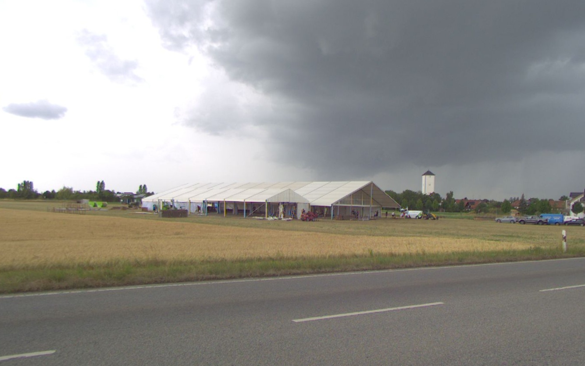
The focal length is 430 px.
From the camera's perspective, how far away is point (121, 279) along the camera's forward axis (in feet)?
28.9

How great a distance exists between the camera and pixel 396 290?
325 inches

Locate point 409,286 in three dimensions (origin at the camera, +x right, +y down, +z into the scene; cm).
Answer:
(241, 206, 878)

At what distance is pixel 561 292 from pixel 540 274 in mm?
2833

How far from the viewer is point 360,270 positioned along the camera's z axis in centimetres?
1109

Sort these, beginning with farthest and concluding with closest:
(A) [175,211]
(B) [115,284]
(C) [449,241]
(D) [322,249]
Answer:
(A) [175,211]
(C) [449,241]
(D) [322,249]
(B) [115,284]

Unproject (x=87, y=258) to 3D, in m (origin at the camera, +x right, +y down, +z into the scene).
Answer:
(-5.79, 2.03, 12.10)

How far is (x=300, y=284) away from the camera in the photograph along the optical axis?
8754 millimetres

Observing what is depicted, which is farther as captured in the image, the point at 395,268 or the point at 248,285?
the point at 395,268

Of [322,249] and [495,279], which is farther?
[322,249]

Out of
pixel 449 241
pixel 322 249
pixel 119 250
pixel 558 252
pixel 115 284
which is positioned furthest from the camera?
pixel 449 241

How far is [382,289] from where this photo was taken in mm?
8366

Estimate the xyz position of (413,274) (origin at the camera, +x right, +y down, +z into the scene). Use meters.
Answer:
(2.96, 2.17, 10.45)

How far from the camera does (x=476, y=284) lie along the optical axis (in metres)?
9.13

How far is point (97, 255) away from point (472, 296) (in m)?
10.1

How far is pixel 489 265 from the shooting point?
12782 mm

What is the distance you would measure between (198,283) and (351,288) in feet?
10.2

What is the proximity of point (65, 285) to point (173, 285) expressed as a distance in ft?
6.60

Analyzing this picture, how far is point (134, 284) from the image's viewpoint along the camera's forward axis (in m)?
8.46

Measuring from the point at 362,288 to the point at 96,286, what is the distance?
5.25 m

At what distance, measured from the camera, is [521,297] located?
25.3ft

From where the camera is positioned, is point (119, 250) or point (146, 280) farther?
point (119, 250)

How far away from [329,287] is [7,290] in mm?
5961
